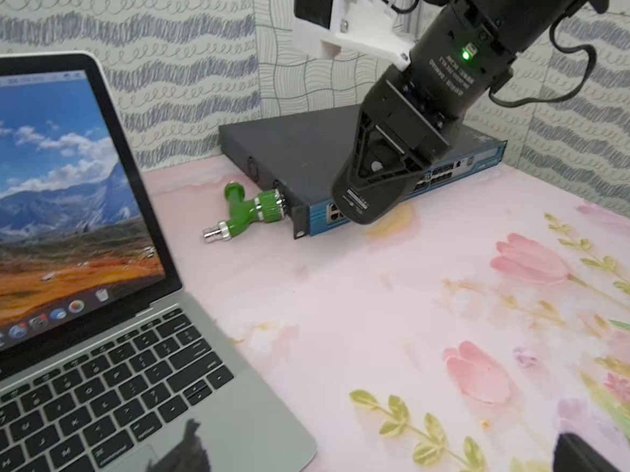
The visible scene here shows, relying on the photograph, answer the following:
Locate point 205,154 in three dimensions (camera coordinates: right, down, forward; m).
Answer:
(-0.185, -0.135, 0.697)

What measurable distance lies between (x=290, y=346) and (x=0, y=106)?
27.3 centimetres

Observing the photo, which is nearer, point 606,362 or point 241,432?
point 241,432

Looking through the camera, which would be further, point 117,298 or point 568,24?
point 568,24

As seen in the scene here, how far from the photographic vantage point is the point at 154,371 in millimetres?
324

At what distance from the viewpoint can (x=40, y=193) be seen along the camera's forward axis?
32.6 cm

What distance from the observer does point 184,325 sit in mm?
362

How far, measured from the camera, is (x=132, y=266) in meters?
0.370

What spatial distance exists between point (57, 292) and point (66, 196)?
0.246ft

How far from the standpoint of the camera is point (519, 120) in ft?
2.315

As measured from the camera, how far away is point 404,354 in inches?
13.07

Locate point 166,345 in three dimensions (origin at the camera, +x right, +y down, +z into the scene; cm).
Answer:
(-12.6, 9.2, 34.4)

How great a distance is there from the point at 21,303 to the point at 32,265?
0.096ft

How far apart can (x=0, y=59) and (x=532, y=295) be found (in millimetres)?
517

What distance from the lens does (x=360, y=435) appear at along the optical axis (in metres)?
0.276

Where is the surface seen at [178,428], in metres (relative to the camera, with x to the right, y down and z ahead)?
(-0.097, 0.134, 0.285)

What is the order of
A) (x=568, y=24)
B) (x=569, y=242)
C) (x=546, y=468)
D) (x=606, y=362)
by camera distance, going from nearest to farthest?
(x=546, y=468)
(x=606, y=362)
(x=569, y=242)
(x=568, y=24)

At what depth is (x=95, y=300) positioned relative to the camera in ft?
1.173

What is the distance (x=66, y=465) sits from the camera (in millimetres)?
271

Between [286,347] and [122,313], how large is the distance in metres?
0.154

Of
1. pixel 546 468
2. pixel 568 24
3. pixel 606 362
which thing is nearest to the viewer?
pixel 546 468

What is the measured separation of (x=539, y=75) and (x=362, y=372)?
2.151 feet

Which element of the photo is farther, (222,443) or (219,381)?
(219,381)
